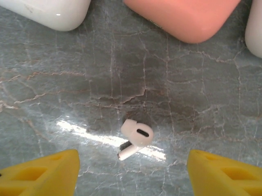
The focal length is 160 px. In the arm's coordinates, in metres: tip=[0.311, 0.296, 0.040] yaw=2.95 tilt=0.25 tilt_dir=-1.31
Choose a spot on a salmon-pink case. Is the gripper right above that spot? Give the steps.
Salmon-pink case: at (184, 17)
Going straight down, the gripper lands at: (135, 147)
Gap right in the image ≈ 0.024 m
Gap up in the image ≈ 0.076 m
Image right, in the arm's axes = (cos(yaw), sin(yaw)) = (cos(2.95), sin(2.95)) = (-0.982, 0.190)
Image up, in the arm's axes = (-sin(yaw), cos(yaw)) = (-0.190, -0.982)
Move = gap right × image right + gap up × image up = 0.024 × (-0.982, 0.190) + 0.076 × (-0.190, -0.982) = (-0.038, -0.070) m
New position = tip + move = (0.311, 0.296) + (-0.038, -0.070) = (0.273, 0.226) m
Distance to move = √((-0.038)² + (-0.070)²) = 0.080 m
Lined up (within 0.02 m)? 0.080 ≥ 0.02, so no
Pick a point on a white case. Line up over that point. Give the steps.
White case: at (49, 12)
Going straight down, the gripper lands at: (135, 147)
Gap right in the image ≈ -0.044 m
Gap up in the image ≈ 0.079 m
Image right, in the arm's axes = (cos(yaw), sin(yaw)) = (cos(2.95), sin(2.95)) = (-0.982, 0.190)
Image up, in the arm's axes = (-sin(yaw), cos(yaw)) = (-0.190, -0.982)
Move = gap right × image right + gap up × image up = -0.044 × (-0.982, 0.190) + 0.079 × (-0.190, -0.982) = (0.028, -0.086) m
New position = tip + move = (0.311, 0.296) + (0.028, -0.086) = (0.339, 0.210) m
Distance to move = √(0.028² + (-0.086)²) = 0.090 m
Already lined up (within 0.02 m)? 0.090 ≥ 0.02, so no
